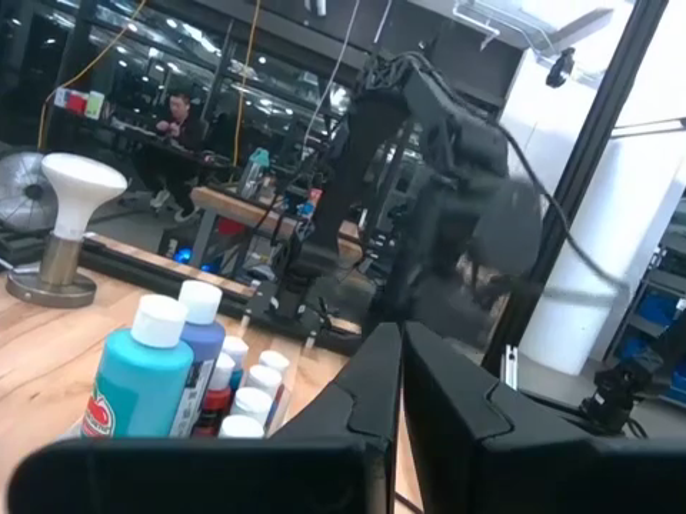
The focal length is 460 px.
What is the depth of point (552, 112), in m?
3.929
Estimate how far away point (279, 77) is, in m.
3.744
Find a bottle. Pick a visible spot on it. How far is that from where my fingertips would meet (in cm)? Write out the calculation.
Where the fingertips would meet: pixel (407, 342), depth ≈ 11.0 cm
Bottle: pixel (147, 359), depth ≈ 25.9 cm
Ahead = object depth − fingertip depth = 25.9 − 11.0 = 14.9 cm
Right of the fingertips ≈ -13.2 cm
Down from the fingertips ≈ 3.6 cm
Distance = √(ahead² + right² + down²) = √(14.9² + (-13.2)² + 3.6²) = 20.2 cm
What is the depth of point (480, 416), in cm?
6.3
